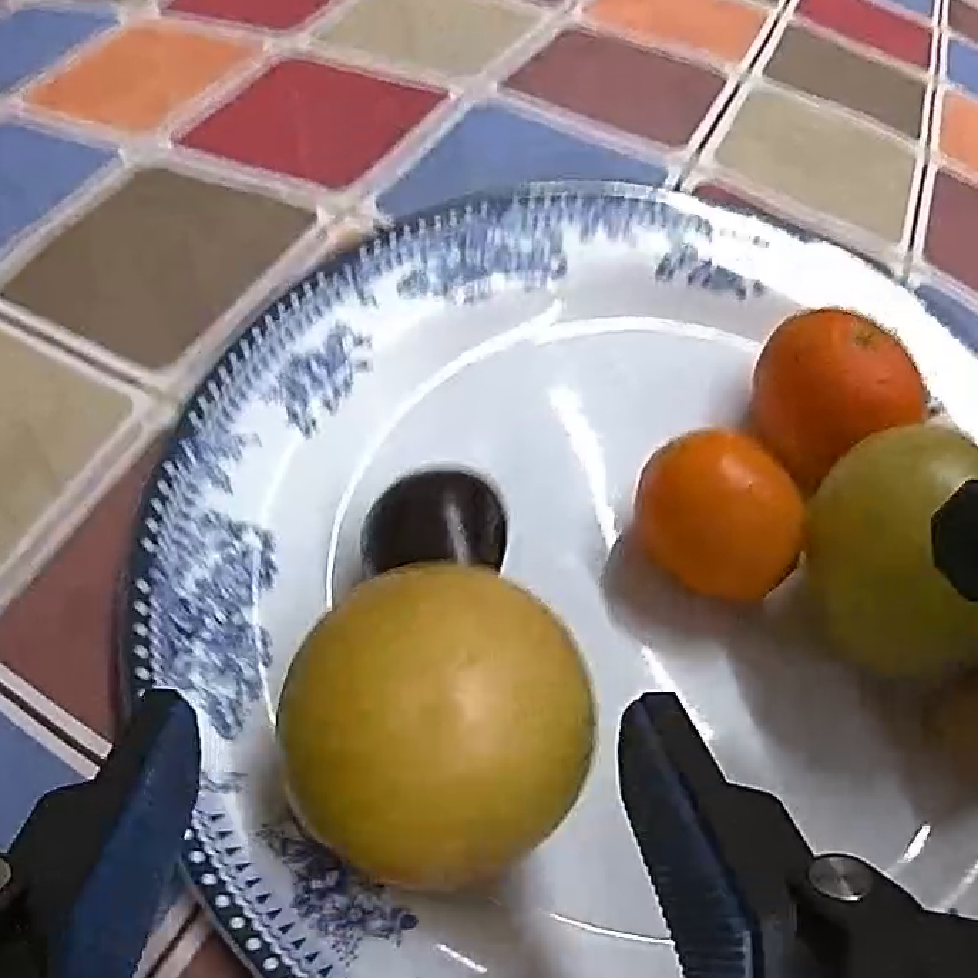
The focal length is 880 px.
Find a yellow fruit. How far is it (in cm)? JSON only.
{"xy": [437, 698], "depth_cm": 11.3}
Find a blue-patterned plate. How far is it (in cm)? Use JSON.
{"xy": [533, 338], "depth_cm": 20.2}
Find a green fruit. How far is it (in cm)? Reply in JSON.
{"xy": [889, 608], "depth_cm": 13.2}
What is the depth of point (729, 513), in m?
0.152
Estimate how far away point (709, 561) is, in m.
0.155
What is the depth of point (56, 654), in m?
0.163
